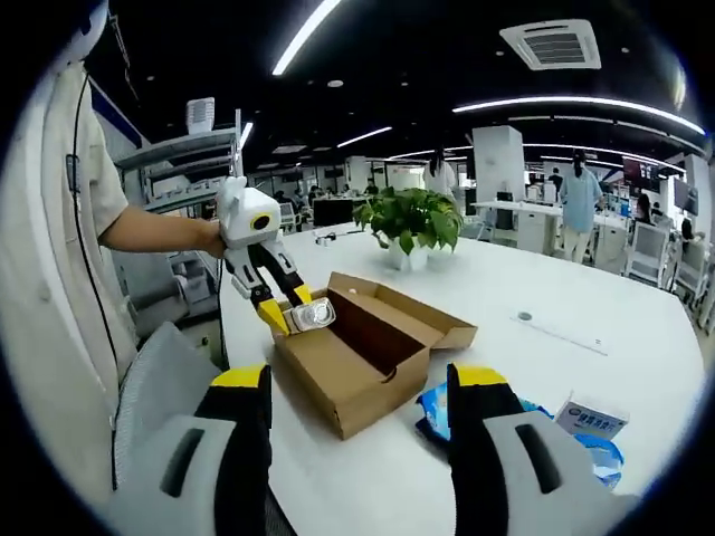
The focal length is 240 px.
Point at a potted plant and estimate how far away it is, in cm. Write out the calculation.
Pixel: (413, 220)
Endpoints: (388, 187), (430, 249)
Size in the image = sqrt((430 - 388)**2 + (249 - 187)**2) = 75 px
Physical size ~ 24.6 cm
Depth = focal length * physical size / size in the image = 240 * 24.6 / 75 = 78.7 cm
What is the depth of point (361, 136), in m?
5.226
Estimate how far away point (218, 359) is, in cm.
142.7
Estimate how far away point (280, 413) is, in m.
0.294
